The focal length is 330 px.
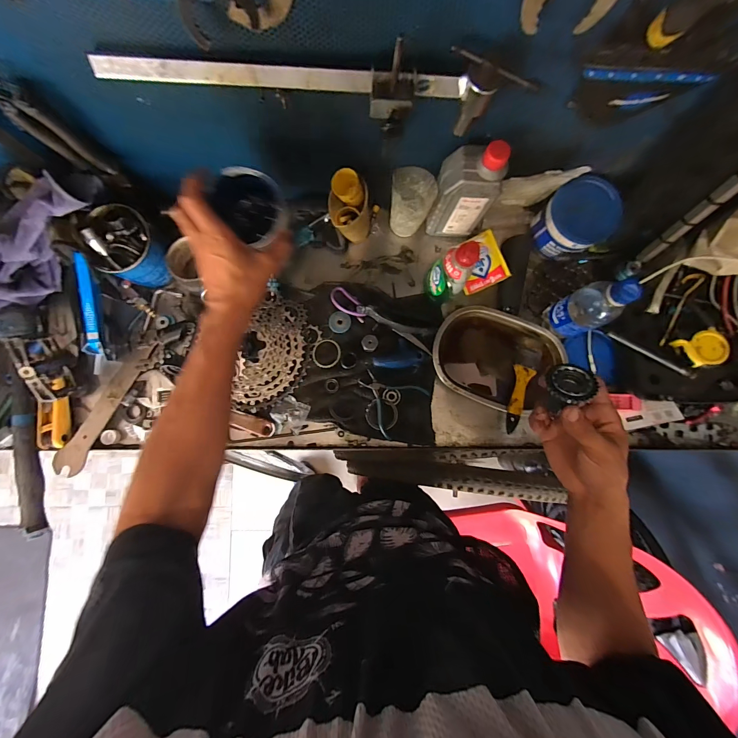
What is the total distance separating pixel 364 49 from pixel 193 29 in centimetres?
15.7

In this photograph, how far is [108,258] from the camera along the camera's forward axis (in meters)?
0.490

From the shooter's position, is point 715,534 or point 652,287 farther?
point 715,534

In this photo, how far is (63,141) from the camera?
408 mm

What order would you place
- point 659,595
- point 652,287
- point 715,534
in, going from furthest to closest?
1. point 715,534
2. point 659,595
3. point 652,287

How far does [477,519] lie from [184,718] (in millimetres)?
969

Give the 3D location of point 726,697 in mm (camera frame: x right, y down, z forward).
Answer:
(654, 601, 597)

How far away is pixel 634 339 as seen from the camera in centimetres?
53.3

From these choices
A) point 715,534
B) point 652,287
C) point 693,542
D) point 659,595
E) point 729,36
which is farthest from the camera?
point 693,542

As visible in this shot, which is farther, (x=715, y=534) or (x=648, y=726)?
(x=715, y=534)

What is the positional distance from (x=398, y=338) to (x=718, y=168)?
18.33 inches

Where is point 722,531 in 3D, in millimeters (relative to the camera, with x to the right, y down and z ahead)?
(819, 377, 756)

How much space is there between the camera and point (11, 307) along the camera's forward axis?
1.593 feet

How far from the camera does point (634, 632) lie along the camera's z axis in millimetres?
344

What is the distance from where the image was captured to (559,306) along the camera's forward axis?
1.682 feet

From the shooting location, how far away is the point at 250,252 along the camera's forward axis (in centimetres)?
38.0

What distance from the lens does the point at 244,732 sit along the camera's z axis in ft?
0.609

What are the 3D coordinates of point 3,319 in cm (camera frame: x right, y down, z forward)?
(-52.8, -7.2, 47.1)

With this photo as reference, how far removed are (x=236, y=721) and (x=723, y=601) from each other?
1.137 meters

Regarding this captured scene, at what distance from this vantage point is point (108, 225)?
477 millimetres

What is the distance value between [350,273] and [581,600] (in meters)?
0.555

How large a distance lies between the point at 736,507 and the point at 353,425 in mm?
917

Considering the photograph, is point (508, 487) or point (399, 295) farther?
point (508, 487)
